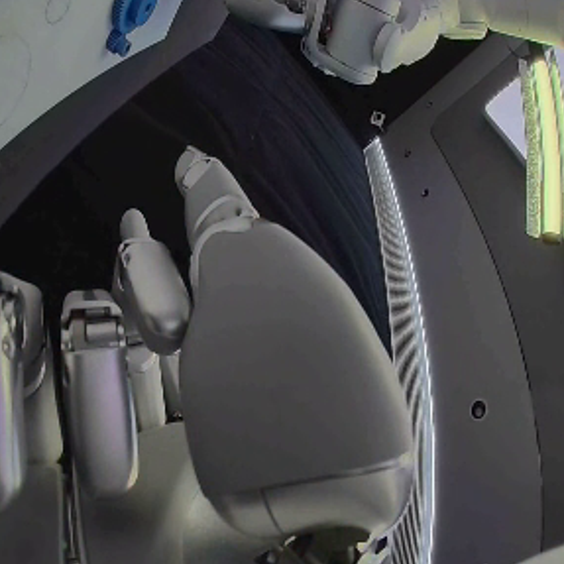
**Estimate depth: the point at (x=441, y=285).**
1.628 m

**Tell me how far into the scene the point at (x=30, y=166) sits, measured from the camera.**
0.187 m

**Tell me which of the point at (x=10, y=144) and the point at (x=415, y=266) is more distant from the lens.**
the point at (x=415, y=266)

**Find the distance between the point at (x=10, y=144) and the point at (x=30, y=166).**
0.061 m

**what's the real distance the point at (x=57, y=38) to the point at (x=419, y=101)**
3.120 m

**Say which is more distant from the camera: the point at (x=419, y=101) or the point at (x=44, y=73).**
the point at (x=419, y=101)

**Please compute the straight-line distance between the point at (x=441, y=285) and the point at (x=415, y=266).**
0.242 m

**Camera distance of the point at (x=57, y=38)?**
0.112 m

